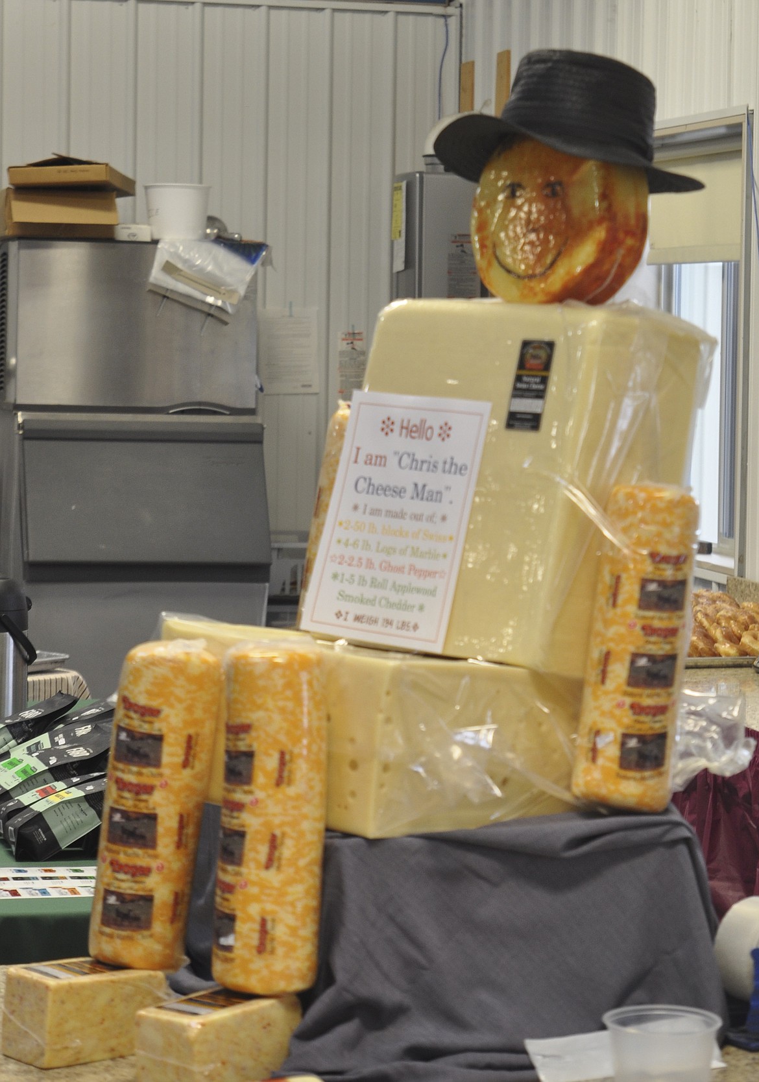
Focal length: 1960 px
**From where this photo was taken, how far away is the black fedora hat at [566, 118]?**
Somewhere near 2141 millimetres.

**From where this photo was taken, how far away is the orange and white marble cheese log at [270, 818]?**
Somewhere near 1982 millimetres.

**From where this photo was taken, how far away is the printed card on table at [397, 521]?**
Somewhere near 2160 millimetres.

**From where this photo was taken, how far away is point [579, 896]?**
Somewhere near 2062 millimetres.

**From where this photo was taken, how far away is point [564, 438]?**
Somewhere near 2101 millimetres.

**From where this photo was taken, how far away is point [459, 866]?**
Somewhere near 2039 millimetres.

